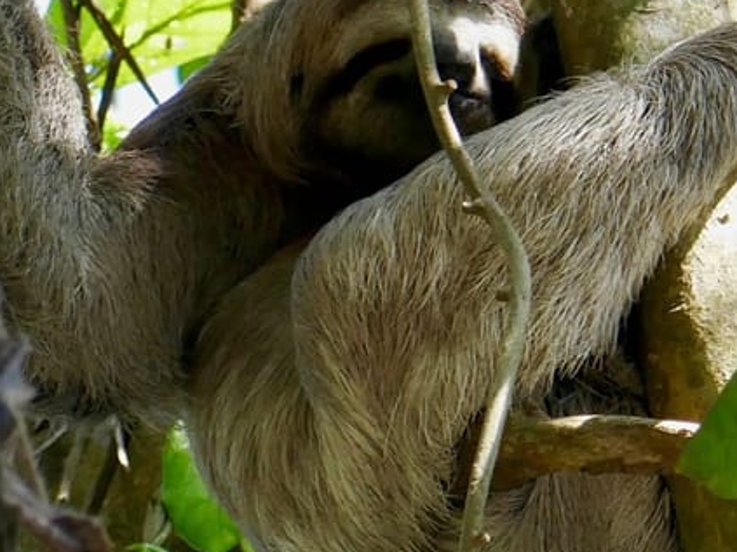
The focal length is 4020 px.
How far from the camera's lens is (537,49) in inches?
389

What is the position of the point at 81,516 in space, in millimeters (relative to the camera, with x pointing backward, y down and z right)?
(-3068, 183, -219)

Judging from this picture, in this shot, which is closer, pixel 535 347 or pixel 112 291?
pixel 535 347

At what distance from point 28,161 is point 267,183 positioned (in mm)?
1360

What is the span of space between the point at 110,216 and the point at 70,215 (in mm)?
270

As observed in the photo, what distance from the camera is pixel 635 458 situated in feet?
21.9

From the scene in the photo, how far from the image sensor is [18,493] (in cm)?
300

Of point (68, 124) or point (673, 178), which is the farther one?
point (68, 124)

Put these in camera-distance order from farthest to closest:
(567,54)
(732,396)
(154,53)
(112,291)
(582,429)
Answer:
(154,53), (112,291), (567,54), (582,429), (732,396)

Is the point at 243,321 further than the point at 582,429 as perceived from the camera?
Yes

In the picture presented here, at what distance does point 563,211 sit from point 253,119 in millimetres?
2553

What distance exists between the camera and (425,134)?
9900 mm

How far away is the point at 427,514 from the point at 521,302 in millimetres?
2480

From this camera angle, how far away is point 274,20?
1052cm

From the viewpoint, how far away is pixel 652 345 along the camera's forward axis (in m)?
7.23

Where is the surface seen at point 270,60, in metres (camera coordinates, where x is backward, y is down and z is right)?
(-10.34, -0.55, -0.25)

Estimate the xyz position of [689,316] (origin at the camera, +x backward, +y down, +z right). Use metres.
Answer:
(-7.08, 0.07, 0.56)

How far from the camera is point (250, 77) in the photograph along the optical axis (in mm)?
10600

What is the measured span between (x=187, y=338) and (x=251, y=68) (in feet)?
2.53

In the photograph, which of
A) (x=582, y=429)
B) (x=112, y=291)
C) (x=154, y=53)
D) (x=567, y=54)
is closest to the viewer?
(x=582, y=429)

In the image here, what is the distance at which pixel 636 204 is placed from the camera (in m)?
7.91

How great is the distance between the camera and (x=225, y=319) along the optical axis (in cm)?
1018

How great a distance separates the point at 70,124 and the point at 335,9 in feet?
2.45
